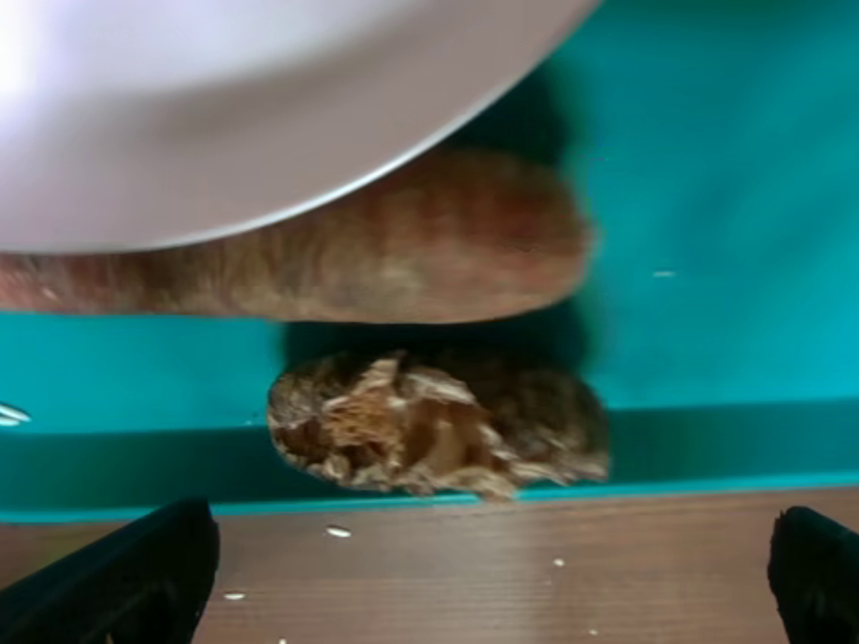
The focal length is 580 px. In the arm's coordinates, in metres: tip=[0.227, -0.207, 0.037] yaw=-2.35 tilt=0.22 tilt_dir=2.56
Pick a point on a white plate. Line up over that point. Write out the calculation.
White plate: at (145, 124)
Where the gripper would land: (487, 452)
Offset right in the image ≈ -0.048 m
Offset up in the image ≈ 0.057 m
Image right, in the arm's axes = (cos(yaw), sin(yaw)) = (cos(-2.35), sin(-2.35)) = (-0.703, -0.711)
Image up, in the arm's axes = (-sin(yaw), cos(yaw)) = (0.711, -0.703)
Move = offset right × image right + offset up × image up = -0.048 × (-0.703, -0.711) + 0.057 × (0.711, -0.703) = (0.074, -0.006) m
Goal = tip + move = (0.227, -0.207) + (0.074, -0.006) = (0.301, -0.213) m
Length of the move = √(0.074² + (-0.006)²) = 0.074 m
Lined up to begin with (within 0.02 m)? 0.074 ≥ 0.02, so no
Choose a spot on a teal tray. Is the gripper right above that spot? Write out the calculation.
Teal tray: at (806, 145)
Where the gripper would land: (487, 452)
Offset right in the image ≈ 0.055 m
Offset up in the image ≈ 0.048 m
Image right, in the arm's axes = (cos(yaw), sin(yaw)) = (cos(-2.35), sin(-2.35)) = (-0.703, -0.711)
Image up, in the arm's axes = (-sin(yaw), cos(yaw)) = (0.711, -0.703)
Move = offset right × image right + offset up × image up = 0.055 × (-0.703, -0.711) + 0.048 × (0.711, -0.703) = (-0.005, -0.073) m
Goal = tip + move = (0.227, -0.207) + (-0.005, -0.073) = (0.222, -0.280) m
Length of the move = √((-0.005)² + (-0.073)²) = 0.073 m
Lined up (within 0.02 m)? 0.073 ≥ 0.02, so no
